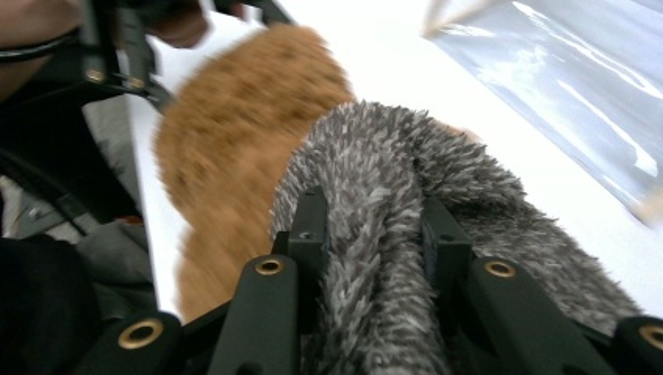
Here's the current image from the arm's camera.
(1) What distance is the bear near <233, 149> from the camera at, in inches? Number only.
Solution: 6.7
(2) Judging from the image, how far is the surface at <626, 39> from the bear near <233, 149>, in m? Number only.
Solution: 0.348
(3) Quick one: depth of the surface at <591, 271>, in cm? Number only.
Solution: 9.1
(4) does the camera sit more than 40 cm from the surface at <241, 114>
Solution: No.
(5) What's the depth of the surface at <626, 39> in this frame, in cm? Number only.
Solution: 29.5
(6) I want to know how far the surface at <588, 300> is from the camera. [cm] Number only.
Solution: 8.3
